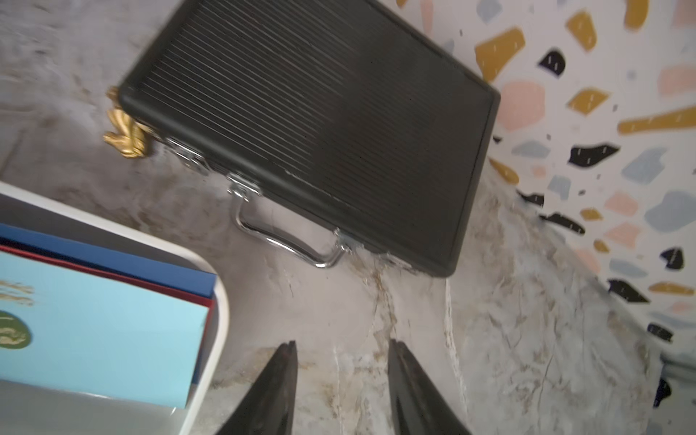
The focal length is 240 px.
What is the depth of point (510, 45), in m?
0.252
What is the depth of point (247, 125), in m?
0.186
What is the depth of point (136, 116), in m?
0.172
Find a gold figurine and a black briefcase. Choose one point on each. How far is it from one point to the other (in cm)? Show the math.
Gold figurine: pixel (131, 141), depth: about 20.8 cm
Black briefcase: pixel (303, 97), depth: about 20.2 cm
Difference across the image: about 15.1 cm
Depth difference = 20.8 - 20.2 = 0.6 cm
Straight-line distance = sqrt(difference across the image^2 + depth difference^2) = sqrt(15.1^2 + 0.6^2) = 15.1 cm
